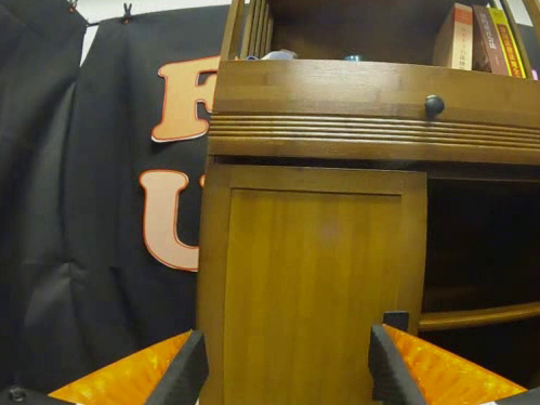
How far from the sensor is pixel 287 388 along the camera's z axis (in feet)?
1.35

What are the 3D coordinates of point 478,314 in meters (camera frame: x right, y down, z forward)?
(0.286, 0.184, 0.396)

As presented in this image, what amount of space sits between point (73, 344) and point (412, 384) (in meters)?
1.10

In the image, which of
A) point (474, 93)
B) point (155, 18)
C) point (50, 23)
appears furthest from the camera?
point (155, 18)

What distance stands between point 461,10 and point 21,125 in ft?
3.78

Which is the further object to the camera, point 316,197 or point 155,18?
point 155,18

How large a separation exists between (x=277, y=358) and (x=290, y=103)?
377 millimetres

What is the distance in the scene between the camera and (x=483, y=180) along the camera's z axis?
40.3 cm

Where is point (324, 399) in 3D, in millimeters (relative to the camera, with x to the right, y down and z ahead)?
(71, 312, 406)

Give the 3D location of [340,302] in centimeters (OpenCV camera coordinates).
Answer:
(8.7, 14.4, 41.4)

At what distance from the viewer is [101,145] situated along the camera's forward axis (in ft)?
3.32

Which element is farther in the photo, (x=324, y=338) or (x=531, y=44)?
(x=531, y=44)

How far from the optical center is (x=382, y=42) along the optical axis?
2.648ft

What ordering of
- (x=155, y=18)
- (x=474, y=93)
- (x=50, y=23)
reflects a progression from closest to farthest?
(x=474, y=93)
(x=50, y=23)
(x=155, y=18)

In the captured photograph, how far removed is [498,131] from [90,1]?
2.45 m

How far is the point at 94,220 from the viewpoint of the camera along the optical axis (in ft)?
3.24

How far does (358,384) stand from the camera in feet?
1.32

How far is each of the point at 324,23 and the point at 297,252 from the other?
0.77m

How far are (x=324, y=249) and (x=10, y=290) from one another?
2.738 ft

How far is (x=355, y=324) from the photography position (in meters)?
0.41

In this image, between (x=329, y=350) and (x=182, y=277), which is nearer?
(x=329, y=350)

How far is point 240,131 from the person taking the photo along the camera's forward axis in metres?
0.42

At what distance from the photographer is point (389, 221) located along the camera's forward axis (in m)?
0.41
